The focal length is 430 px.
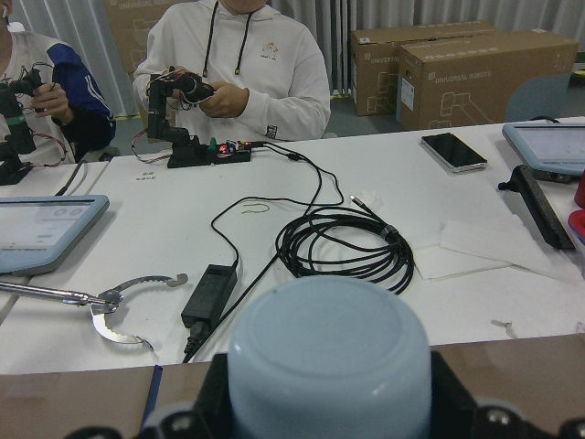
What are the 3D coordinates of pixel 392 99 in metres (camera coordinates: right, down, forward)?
(0.664, -0.814, 2.879)

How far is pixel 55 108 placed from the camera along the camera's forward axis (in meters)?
1.128

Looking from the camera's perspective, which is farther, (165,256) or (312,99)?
(312,99)

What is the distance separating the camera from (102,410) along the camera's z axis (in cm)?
43.3

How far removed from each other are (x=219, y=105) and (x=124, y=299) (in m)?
0.665

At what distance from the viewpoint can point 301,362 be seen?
10.8 cm

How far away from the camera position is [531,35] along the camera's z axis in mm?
2555

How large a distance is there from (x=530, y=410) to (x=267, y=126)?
98.2cm

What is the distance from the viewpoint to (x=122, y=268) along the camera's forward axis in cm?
72.5

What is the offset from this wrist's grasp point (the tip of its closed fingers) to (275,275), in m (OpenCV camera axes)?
(-0.042, 0.033, 0.522)

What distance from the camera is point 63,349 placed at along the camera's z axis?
0.595 meters

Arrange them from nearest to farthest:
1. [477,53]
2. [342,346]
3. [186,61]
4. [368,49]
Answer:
1. [342,346]
2. [186,61]
3. [477,53]
4. [368,49]

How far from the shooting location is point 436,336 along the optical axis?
0.567 metres

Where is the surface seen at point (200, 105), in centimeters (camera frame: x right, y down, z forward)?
(-25.4, -30.9, 115.3)

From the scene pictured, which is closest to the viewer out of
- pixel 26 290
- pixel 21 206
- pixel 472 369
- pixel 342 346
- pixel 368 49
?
pixel 342 346

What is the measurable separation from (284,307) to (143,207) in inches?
31.89

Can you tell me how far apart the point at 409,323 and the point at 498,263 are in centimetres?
61.5

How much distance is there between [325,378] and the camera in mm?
103

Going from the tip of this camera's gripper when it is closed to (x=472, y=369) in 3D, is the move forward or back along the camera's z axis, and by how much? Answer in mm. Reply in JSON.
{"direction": "forward", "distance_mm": 278}

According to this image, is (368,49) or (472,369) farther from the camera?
(368,49)

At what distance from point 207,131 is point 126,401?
0.924 meters

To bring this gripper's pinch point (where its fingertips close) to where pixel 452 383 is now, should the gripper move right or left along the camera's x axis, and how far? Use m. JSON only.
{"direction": "right", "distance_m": 0.036}

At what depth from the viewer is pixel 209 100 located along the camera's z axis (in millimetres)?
1141

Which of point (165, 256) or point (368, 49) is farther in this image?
point (368, 49)

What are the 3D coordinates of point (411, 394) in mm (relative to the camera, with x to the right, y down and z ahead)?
(30, 44, 107)

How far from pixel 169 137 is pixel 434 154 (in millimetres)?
605

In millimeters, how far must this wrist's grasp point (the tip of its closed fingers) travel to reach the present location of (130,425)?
344
